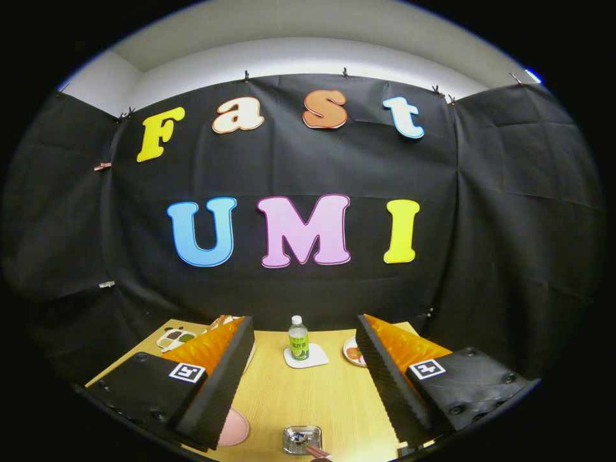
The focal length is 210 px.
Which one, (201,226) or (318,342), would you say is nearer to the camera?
(318,342)

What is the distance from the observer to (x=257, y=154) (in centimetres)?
76.7

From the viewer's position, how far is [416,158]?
0.784 m

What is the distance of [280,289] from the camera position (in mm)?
818

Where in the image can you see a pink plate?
[234, 427]

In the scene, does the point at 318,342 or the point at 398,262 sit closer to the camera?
the point at 318,342

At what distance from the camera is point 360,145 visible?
0.776m

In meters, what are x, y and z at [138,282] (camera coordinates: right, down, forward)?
(-0.895, 0.301, 0.814)

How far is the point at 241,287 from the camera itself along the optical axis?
815mm

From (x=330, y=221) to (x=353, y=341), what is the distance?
1.716ft

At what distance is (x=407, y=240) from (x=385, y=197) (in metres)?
0.225

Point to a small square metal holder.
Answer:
(302, 439)

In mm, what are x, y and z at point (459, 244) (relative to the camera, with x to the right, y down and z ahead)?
(710, 65, 803)

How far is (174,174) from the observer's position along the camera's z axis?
76.3 cm

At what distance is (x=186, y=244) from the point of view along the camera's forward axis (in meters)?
0.792

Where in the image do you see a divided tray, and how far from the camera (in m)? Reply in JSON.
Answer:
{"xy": [176, 337], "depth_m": 0.666}

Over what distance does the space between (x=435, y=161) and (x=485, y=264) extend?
22.78 inches

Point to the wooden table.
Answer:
(333, 398)

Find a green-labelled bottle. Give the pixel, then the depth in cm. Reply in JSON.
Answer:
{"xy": [298, 339], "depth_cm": 54.5}

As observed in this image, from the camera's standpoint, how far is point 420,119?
766 millimetres

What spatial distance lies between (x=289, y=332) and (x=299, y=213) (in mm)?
486
